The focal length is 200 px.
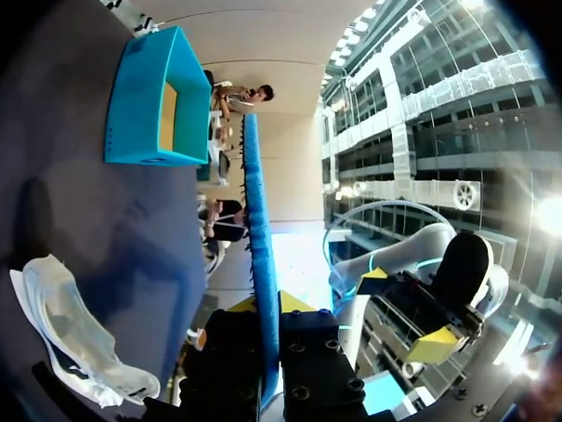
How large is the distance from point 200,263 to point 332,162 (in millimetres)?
6022

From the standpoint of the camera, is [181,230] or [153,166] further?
[181,230]

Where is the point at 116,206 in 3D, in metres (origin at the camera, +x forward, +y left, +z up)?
(0.315, 0.354, 0.012)

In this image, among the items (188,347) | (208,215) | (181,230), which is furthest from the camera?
(188,347)

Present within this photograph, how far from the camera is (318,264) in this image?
2011 millimetres

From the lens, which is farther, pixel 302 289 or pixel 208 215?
pixel 302 289

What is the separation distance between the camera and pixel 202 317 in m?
1.351

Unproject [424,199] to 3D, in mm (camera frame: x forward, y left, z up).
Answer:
(3154, -2846, 249)

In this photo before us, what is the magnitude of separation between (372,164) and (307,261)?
13.961 feet

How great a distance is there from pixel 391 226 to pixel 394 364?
391.7cm

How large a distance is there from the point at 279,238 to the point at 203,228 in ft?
2.792

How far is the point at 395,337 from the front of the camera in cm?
365.1

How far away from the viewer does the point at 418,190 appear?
128.93 inches

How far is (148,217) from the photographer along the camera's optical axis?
18.03 inches

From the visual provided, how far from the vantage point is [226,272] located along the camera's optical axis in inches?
84.98

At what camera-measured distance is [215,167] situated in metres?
1.788

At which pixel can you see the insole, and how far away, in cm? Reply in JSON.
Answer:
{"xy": [260, 230], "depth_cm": 7.5}

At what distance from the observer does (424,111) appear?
8.731 feet
